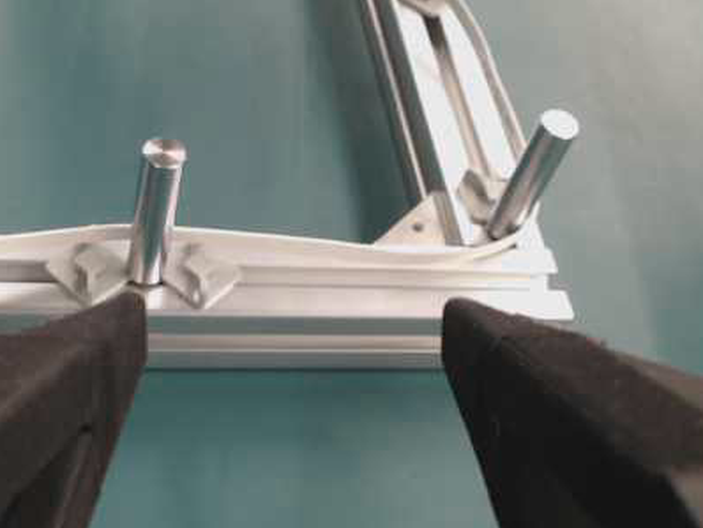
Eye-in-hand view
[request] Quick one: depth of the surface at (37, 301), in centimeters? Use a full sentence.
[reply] The camera sees the surface at (37, 301) at a depth of 33 centimeters.
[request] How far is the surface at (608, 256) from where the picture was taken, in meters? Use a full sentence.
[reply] The z-distance from the camera to the surface at (608, 256) is 0.44 meters.
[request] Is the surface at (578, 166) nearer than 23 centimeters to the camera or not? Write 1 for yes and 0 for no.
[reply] 0
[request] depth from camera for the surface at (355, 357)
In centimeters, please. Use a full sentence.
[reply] The estimated depth of the surface at (355, 357) from the camera is 37 centimeters.
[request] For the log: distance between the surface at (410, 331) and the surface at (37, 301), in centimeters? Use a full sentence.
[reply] Measured in 3D, the distance from the surface at (410, 331) to the surface at (37, 301) is 12 centimeters.
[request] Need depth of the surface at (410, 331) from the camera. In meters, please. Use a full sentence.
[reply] Seen from the camera, the surface at (410, 331) lies at a depth of 0.37 meters.
